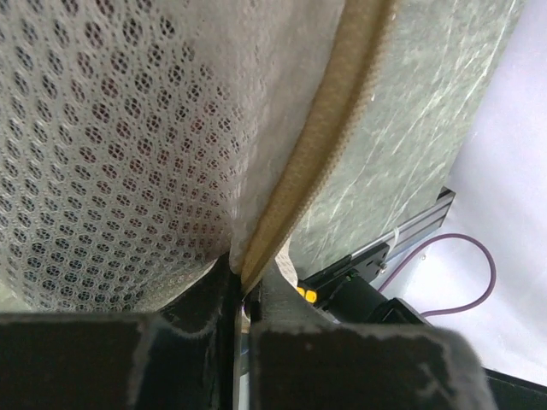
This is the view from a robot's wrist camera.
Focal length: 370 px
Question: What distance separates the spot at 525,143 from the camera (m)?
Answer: around 0.525 metres

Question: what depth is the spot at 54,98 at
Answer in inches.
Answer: around 3.9 inches

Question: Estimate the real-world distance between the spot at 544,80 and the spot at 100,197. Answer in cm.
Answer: around 57.6 centimetres

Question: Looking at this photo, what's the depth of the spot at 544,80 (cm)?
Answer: around 48.7 centimetres

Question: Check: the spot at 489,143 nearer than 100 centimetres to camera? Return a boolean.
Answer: true

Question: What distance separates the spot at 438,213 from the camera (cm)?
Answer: around 63.0 centimetres

